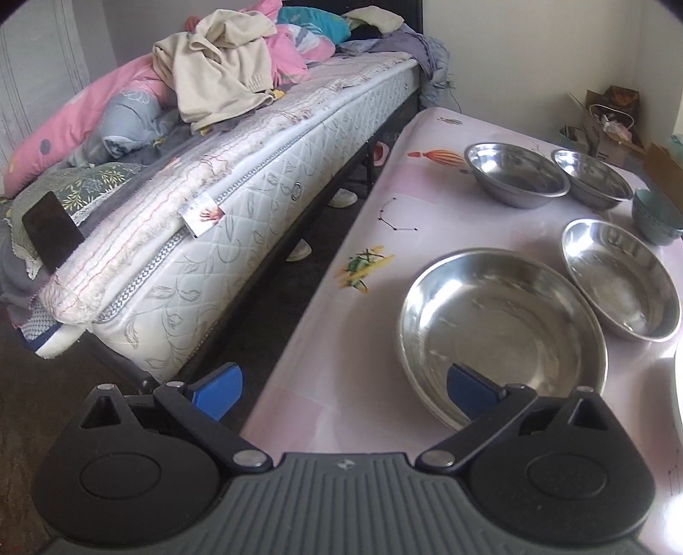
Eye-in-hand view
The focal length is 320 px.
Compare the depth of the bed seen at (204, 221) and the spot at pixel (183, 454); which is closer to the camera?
The spot at pixel (183, 454)
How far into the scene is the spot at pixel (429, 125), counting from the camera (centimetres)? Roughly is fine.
61 centimetres
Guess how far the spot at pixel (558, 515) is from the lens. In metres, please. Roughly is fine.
0.04 metres
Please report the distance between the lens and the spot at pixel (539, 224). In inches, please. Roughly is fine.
15 inches
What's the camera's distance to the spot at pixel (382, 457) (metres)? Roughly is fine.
0.06 metres
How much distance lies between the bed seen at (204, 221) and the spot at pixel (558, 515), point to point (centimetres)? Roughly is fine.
50 centimetres
